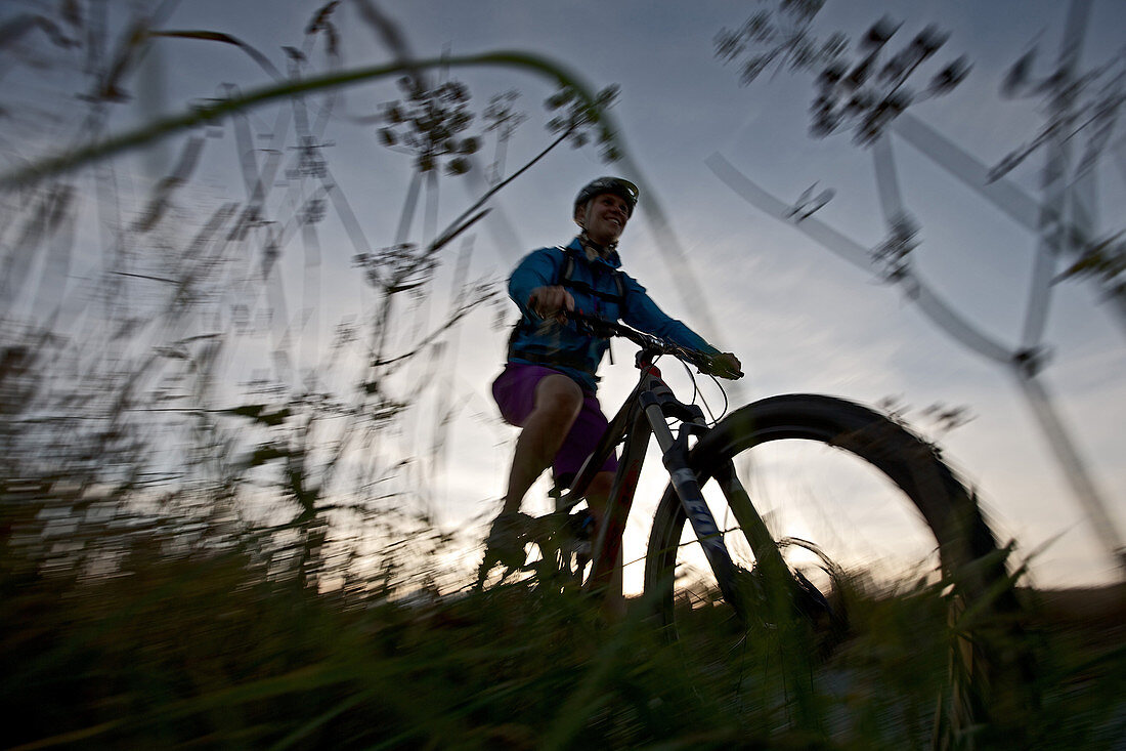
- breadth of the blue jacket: 0.52 m.
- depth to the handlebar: 2.79 m.
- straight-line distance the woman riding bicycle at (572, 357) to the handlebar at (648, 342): 0.49 m.
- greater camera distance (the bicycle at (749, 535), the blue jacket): The blue jacket.
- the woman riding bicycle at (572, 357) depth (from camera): 3.22 m.
